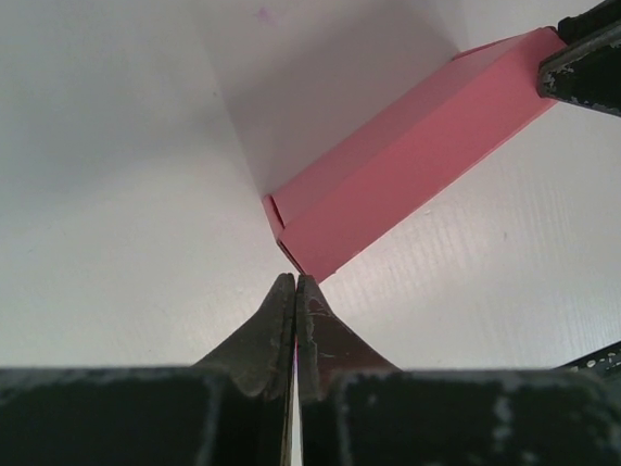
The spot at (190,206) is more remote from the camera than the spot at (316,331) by 14.6 centimeters.
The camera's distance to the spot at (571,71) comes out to 15.1 centimeters.
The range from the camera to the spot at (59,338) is 24.8 centimeters.
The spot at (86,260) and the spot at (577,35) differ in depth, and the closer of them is the spot at (577,35).
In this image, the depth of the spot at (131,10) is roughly 21.5 centimeters.
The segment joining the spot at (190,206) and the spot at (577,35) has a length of 18.3 centimeters.
